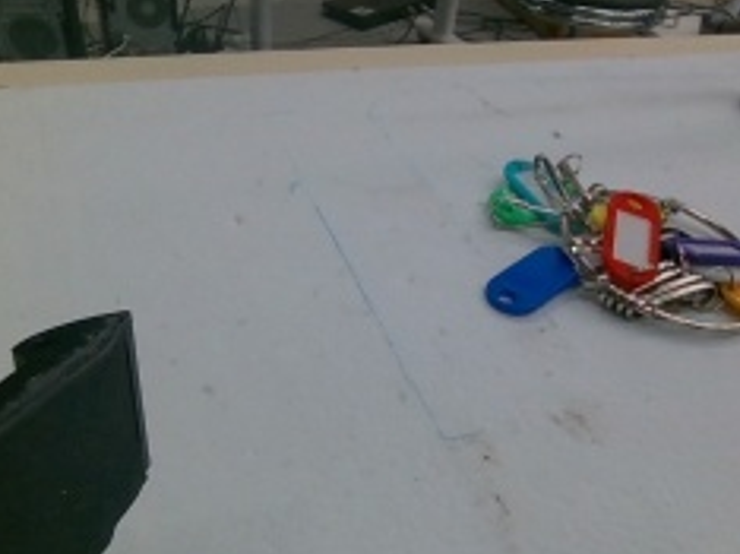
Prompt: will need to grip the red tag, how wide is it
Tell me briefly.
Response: About 0.022m.

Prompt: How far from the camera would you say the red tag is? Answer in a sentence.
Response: It's 0.266m away.

